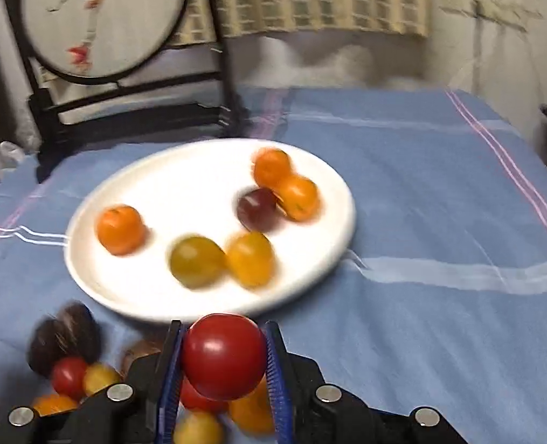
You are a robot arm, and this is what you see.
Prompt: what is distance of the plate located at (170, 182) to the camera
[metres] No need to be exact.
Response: 0.36 metres

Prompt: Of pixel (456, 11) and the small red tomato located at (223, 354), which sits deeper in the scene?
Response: Pixel (456, 11)

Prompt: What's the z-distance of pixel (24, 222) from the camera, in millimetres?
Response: 351 millimetres

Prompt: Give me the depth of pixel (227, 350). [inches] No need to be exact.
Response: 4 inches

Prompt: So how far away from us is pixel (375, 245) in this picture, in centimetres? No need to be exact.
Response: 27 centimetres

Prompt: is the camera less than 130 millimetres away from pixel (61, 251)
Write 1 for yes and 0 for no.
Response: 0

